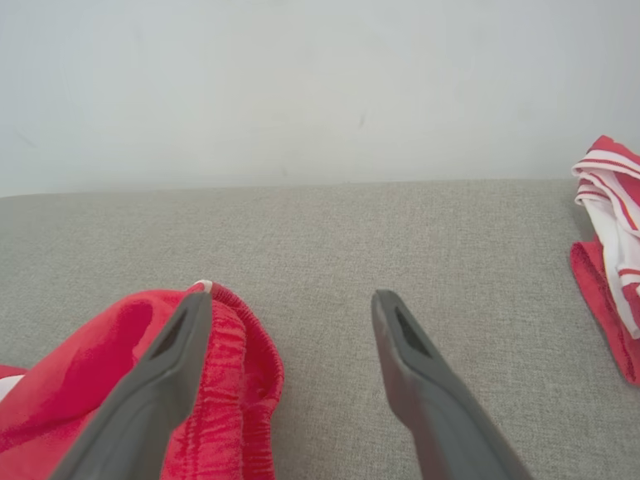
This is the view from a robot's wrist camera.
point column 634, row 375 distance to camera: 7.2 inches.
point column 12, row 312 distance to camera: 11.8 inches.
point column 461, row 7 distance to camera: 15.2 inches.
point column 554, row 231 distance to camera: 10.9 inches.
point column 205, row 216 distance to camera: 14.5 inches.
